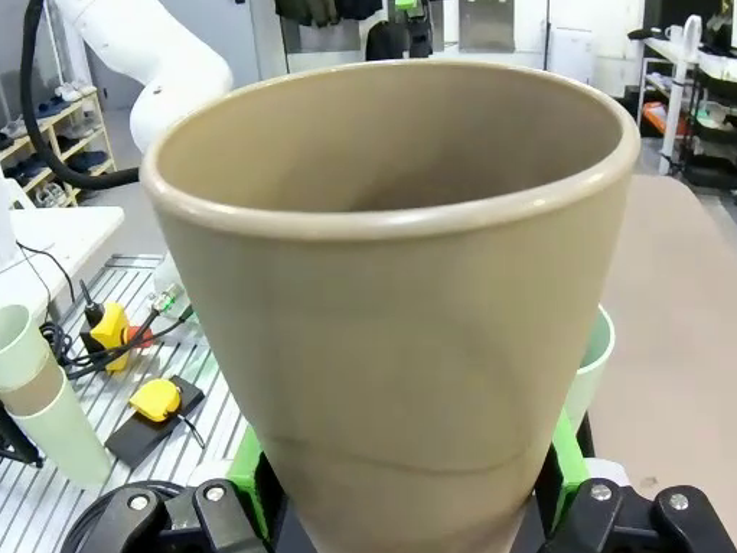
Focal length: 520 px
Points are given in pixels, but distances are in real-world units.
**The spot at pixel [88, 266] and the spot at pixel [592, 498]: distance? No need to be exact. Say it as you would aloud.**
one hundred four centimetres

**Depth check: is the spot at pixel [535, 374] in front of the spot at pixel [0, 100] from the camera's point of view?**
yes

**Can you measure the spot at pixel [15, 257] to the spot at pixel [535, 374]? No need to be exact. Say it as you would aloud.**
one hundred fourteen centimetres

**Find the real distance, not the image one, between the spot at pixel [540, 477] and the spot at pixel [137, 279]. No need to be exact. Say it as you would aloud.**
ninety-five centimetres

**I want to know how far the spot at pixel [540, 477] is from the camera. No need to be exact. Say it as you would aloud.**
twelve centimetres

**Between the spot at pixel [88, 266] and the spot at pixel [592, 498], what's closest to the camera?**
the spot at pixel [592, 498]

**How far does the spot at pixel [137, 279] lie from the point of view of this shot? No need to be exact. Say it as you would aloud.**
ninety-three centimetres

